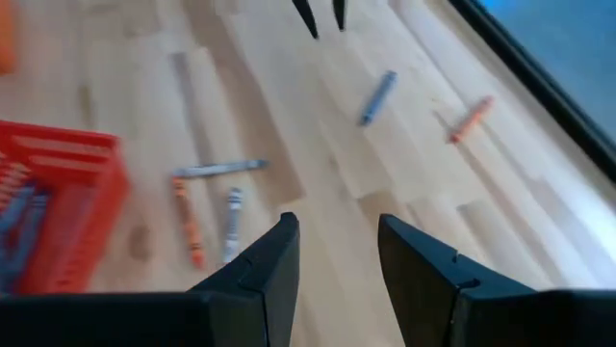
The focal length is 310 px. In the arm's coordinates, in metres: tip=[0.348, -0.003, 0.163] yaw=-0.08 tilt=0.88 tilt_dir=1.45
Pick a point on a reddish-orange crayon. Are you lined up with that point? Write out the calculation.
Reddish-orange crayon: at (197, 254)
Where the gripper would land if lowered straight down: (317, 299)
Error right in the picture ≈ -0.101 m
Error up in the picture ≈ 0.033 m
Picture right, in the arm's axes = (cos(yaw), sin(yaw)) = (cos(-0.08), sin(-0.08)) = (0.997, -0.080)
Picture up, in the arm's axes = (-sin(yaw), cos(yaw)) = (0.080, 0.997)
Move = error right × picture right + error up × picture up = -0.101 × (0.997, -0.080) + 0.033 × (0.080, 0.997) = (-0.098, 0.041) m
New position = tip + move = (0.348, -0.003) + (-0.098, 0.041) = (0.250, 0.038) m
Length of the move = √((-0.098)² + 0.041²) = 0.106 m
Lined up (within 0.02 m)? 0.106 ≥ 0.02, so no
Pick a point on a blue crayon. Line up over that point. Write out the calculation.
Blue crayon: at (372, 107)
Where the gripper would land if lowered straight down: (317, 299)
Error right in the picture ≈ 0.065 m
Error up in the picture ≈ 0.206 m
Picture right, in the arm's axes = (cos(yaw), sin(yaw)) = (cos(-0.08), sin(-0.08)) = (0.997, -0.080)
Picture up, in the arm's axes = (-sin(yaw), cos(yaw)) = (0.080, 0.997)
Move = error right × picture right + error up × picture up = 0.065 × (0.997, -0.080) + 0.206 × (0.080, 0.997) = (0.081, 0.200) m
New position = tip + move = (0.348, -0.003) + (0.081, 0.200) = (0.429, 0.197) m
Length of the move = √(0.081² + 0.200²) = 0.216 m
Lined up before the move (within 0.02 m)? 0.216 ≥ 0.02, so no
